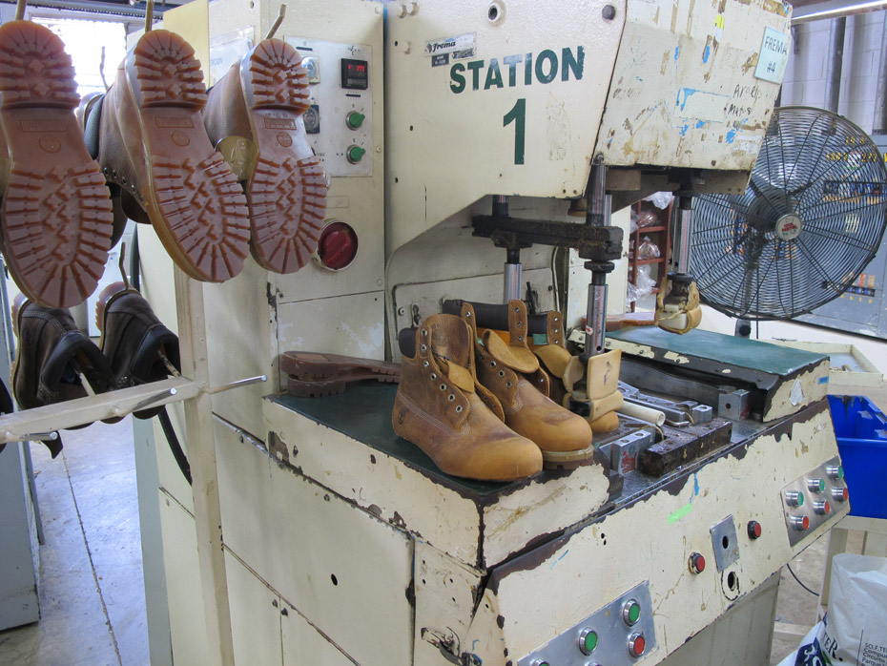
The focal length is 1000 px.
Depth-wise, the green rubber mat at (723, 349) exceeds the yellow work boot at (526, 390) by 1.5 feet.
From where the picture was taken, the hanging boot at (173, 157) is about 4.0 feet away.
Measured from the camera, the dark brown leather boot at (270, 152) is 4.3 feet away.
